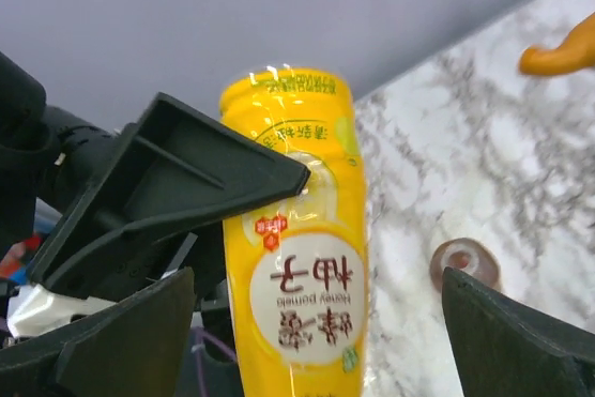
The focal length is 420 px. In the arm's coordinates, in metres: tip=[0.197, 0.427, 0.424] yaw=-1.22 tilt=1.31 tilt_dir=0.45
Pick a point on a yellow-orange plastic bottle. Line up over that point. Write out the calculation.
Yellow-orange plastic bottle: pixel (294, 252)
Where the gripper would land: (344, 299)
Error right in the image ~ -0.016 m
Error up in the image ~ 0.018 m
Image right, in the arm's axes = (cos(yaw), sin(yaw)) = (cos(-1.22), sin(-1.22)) = (0.344, -0.939)
Image up, in the arm's axes = (-sin(yaw), cos(yaw)) = (0.939, 0.344)
Move = error right * image right + error up * image up = -0.016 * (0.344, -0.939) + 0.018 * (0.939, 0.344) = (0.011, 0.021) m
Target = tip + move = (0.197, 0.427) + (0.011, 0.021) = (0.208, 0.448) m
Length of the move = sqrt(0.011**2 + 0.021**2) = 0.024 m
Lined up to begin with (within 0.02 m)? 0.024 >= 0.02, so no
